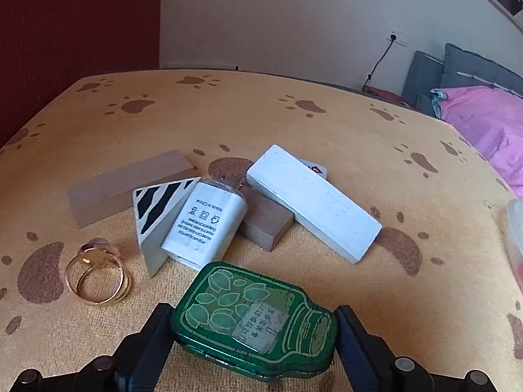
Input: Depth from the camera, the white block near (313, 202) as reference: is the green jar-shaped tin near (252, 319) closer or farther?
Output: closer
Input: The green jar-shaped tin near (252, 319) is the destination. Which way should the striped wedge block near (158, 217) be pushed: left or right?
Output: right
Input: Check this for me: is the white charger near (204, 222) narrower than 5 centimetres?
Output: yep
Input: Looking at the picture, would you say the white block near (313, 202) is left or right of the white charger near (204, 222)?
Output: right
